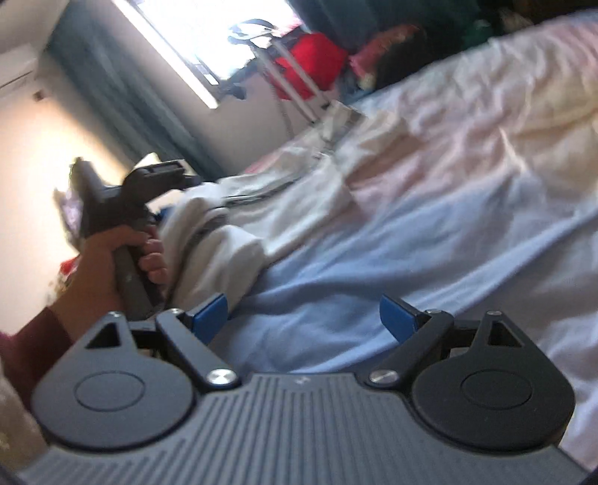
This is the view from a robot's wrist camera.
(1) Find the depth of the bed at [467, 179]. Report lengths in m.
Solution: Approximately 0.241 meters
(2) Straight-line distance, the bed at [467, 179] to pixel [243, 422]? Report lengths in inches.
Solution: Approximately 11.0 inches
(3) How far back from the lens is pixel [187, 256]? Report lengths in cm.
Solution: Approximately 34.6 centimeters
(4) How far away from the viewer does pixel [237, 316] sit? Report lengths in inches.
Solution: Approximately 12.3 inches
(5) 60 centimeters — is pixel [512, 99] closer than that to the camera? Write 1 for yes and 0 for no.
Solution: 1
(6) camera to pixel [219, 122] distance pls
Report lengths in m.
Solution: Approximately 1.703 meters
